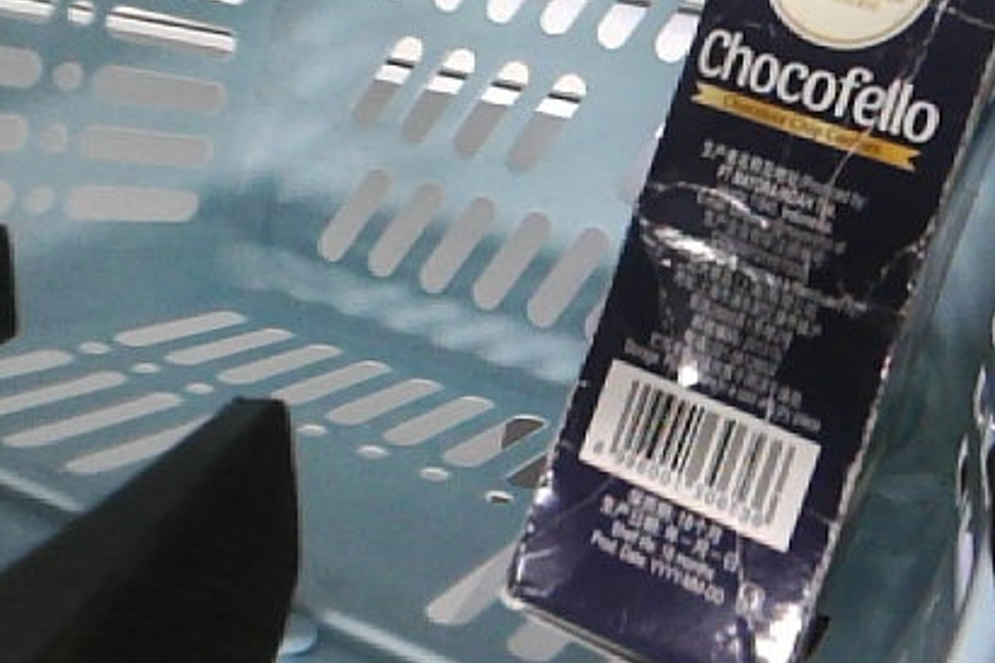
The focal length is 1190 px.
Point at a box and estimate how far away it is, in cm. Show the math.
Position in the image: (797, 223)
Edges: (633, 211), (906, 302)
Span in the image = √((906 − 633)² + (302 − 211)²) = 288 px
True span ≈ 4.1 cm
Distance = focal length × true span ÷ span in the image = 1190 × 4.1 ÷ 288 = 16.9 cm
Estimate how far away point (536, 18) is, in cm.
34.8
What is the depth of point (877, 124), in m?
0.162
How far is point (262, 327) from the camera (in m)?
0.351
